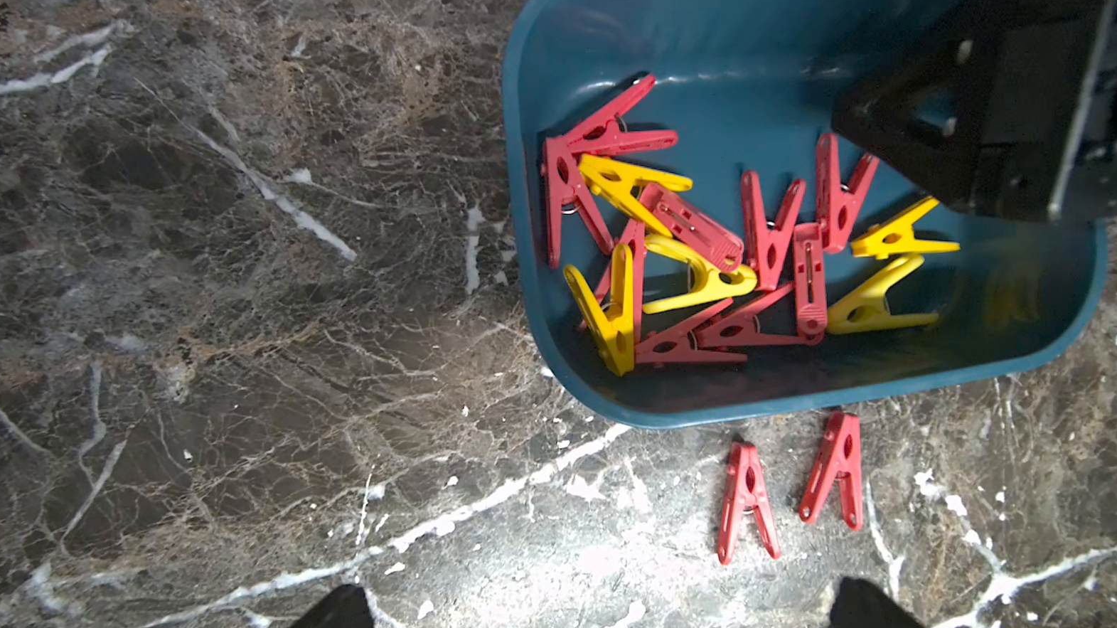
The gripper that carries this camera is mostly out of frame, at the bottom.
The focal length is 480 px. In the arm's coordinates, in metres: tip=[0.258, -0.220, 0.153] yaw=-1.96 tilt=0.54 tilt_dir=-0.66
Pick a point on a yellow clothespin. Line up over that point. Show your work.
Yellow clothespin: at (714, 285)
Where the gripper would land: (550, 456)
Error right in the picture ≈ 0.076 m
Error up in the picture ≈ 0.076 m
Picture right, in the arm's axes = (cos(yaw), sin(yaw)) = (cos(-1.96), sin(-1.96)) = (-0.379, -0.925)
Picture up, in the arm's axes = (-sin(yaw), cos(yaw)) = (0.925, -0.379)
Move = error right × picture right + error up × picture up = 0.076 × (-0.379, -0.925) + 0.076 × (0.925, -0.379) = (0.041, -0.099) m
Goal = tip + move = (0.258, -0.220) + (0.041, -0.099) = (0.299, -0.319) m
Distance to move = √(0.041² + (-0.099)²) = 0.107 m
Already lined up (within 0.02 m)? 0.107 ≥ 0.02, so no
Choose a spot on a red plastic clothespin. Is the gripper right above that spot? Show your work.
Red plastic clothespin: at (837, 199)
Where the gripper would land: (550, 456)
Error right in the picture ≈ 0.142 m
Error up in the picture ≈ 0.119 m
Picture right, in the arm's axes = (cos(yaw), sin(yaw)) = (cos(-1.96), sin(-1.96)) = (-0.379, -0.925)
Picture up, in the arm's axes = (-sin(yaw), cos(yaw)) = (0.925, -0.379)
Move = error right × picture right + error up × picture up = 0.142 × (-0.379, -0.925) + 0.119 × (0.925, -0.379) = (0.056, -0.176) m
Goal = tip + move = (0.258, -0.220) + (0.056, -0.176) = (0.314, -0.396) m
Distance to move = √(0.056² + (-0.176)²) = 0.185 m
Lined up (within 0.02 m)? 0.185 ≥ 0.02, so no
